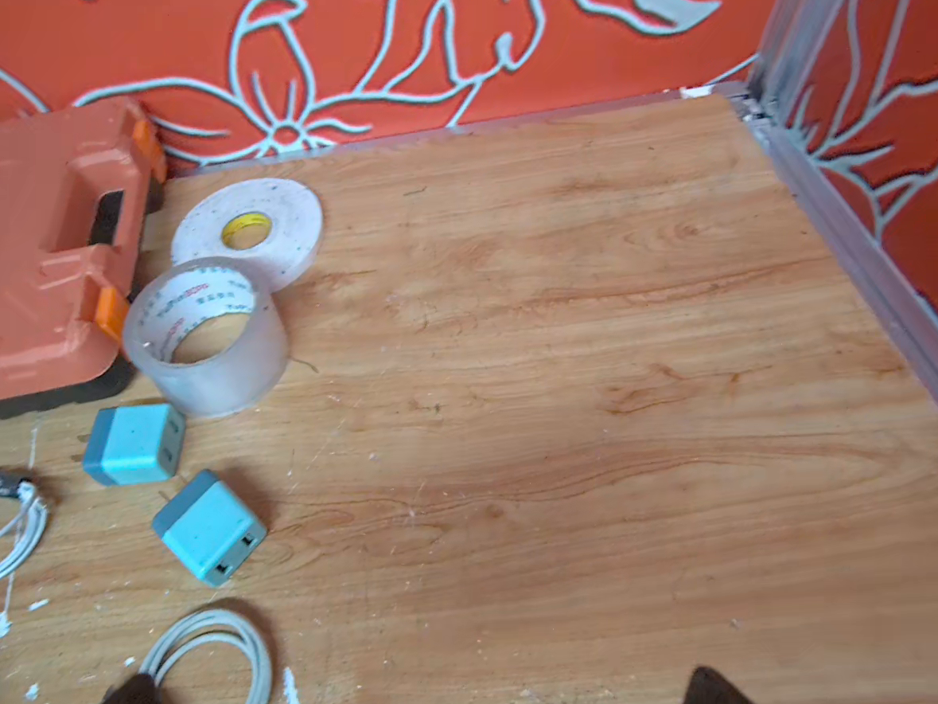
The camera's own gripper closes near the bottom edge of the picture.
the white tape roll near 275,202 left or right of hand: left
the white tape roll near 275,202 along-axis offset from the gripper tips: 405mm
